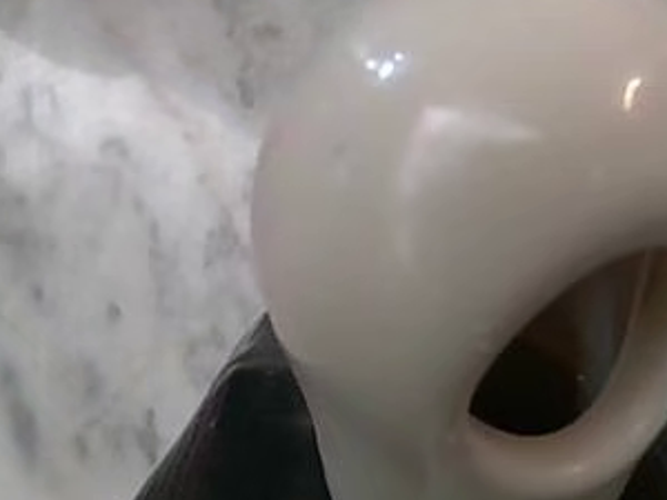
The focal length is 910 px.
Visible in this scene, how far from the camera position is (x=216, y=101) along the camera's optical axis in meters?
0.710

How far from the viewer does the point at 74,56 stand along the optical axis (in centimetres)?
72.9

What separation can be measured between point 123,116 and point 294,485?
68.4cm

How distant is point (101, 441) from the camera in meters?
0.673

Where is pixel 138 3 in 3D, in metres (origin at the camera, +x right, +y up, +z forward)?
(-0.153, 0.195, 0.731)

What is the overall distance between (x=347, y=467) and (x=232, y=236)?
2.088 ft

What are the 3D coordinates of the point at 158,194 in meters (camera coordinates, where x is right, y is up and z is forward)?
(-0.133, 0.042, 0.701)

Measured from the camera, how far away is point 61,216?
70.5 centimetres

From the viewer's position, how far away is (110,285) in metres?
0.692

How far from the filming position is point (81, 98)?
721 millimetres

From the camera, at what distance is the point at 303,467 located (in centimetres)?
6.2

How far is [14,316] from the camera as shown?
69.5 centimetres

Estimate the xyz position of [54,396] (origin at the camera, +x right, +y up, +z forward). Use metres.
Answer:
(-0.208, -0.110, 0.682)

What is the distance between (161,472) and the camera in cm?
6.8
